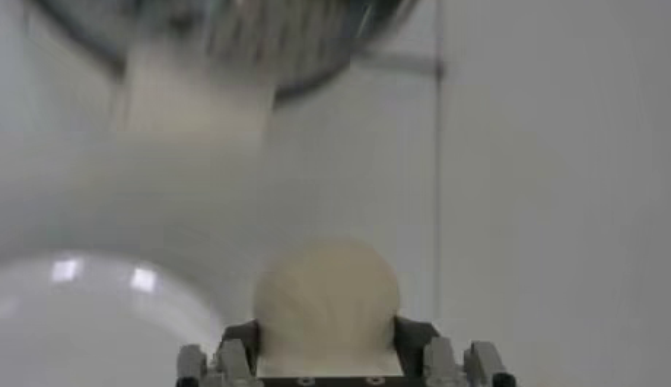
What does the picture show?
A gripper holds a rounded beige object above a white surface, with a shiny white round item at the left and a blurry dark-rimmed round object at the top.
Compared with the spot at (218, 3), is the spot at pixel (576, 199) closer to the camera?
no
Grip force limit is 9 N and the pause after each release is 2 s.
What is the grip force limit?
The grip force limit is 9 N.
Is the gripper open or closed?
Closed around an object
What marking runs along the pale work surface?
A thin, straight dark line runs along it.
